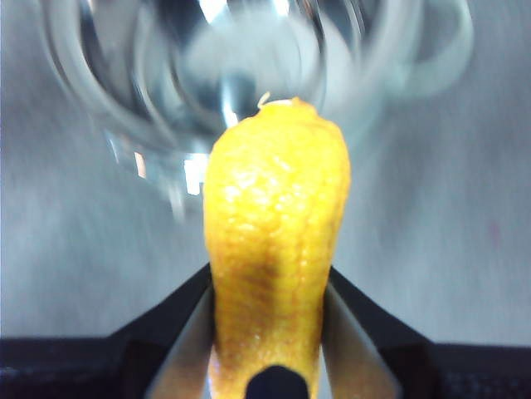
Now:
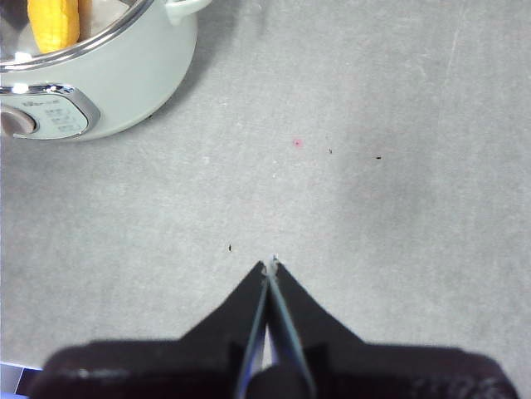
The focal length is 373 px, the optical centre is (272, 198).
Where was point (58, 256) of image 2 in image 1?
hidden
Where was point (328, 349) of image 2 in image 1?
on the gripper
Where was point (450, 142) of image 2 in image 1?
out of view
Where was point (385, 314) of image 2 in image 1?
out of view
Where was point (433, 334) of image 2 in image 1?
out of view
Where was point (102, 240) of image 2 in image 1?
hidden
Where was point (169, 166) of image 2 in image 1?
hidden
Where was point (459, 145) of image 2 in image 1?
out of view
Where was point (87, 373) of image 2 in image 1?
on the gripper
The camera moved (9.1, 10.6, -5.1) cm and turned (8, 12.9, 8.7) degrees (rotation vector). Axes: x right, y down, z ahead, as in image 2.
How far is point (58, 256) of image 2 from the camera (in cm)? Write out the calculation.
Match in image 1: hidden, so can't triangulate
Estimated depth ~ 35.6 cm
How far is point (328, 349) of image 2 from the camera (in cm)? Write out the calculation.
Match in image 1: it moves with the camera, so can't triangulate
Estimated depth ~ 5.8 cm
